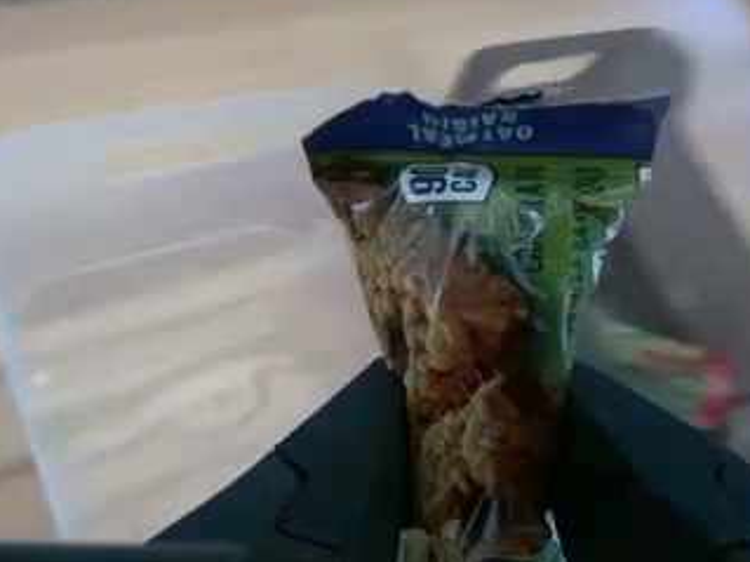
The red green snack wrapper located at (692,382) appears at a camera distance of 335 mm.
